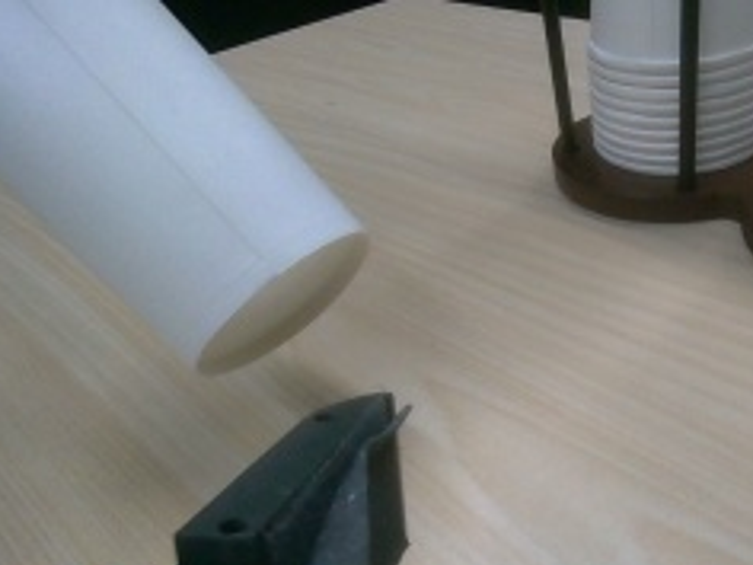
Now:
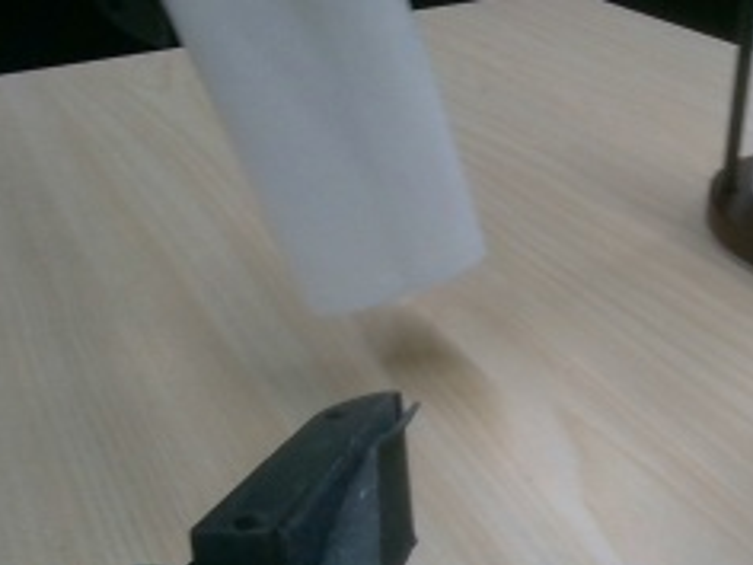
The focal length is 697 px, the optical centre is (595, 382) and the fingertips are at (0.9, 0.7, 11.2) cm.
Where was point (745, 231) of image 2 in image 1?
[590, 184]
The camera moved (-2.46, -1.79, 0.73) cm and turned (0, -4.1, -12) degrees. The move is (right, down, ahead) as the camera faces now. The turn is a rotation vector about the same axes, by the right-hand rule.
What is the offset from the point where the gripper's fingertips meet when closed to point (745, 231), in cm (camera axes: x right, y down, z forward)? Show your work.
Match in image 1: (590, 184)
Lens distortion: small
With the camera's turn undone = (590, 184) rotated by (0, 4.1, 12) degrees = (681, 192)
Parallax in x = 681 - 745 = -64 px
Pixels from centre = 681 - 595 = 86 px
Depth = (focal length * move right - pixels from centre * move ahead) / parallax = (697 * (-2.46) - 86 * 0.73) / (-64) = (-1714.62 - 62.78) / (-64) = -1777.4 / (-64) = 27.8 cm
Right of the camera = (x - centre x) * depth / focal length = (745 - 595) * 27.8 / 697 = 6.0 cm
Down from the camera = (y - centre y) * depth / focal length = (231 - 382) * 27.8 / 697 = -6.0 cm
Offset = (right, down, depth) - fingertips = (6.0, -6.0, 27.8) - (0.9, 0.7, 11.2) = (5.1, -6.7, 16.6) cm
Between the fingers? no
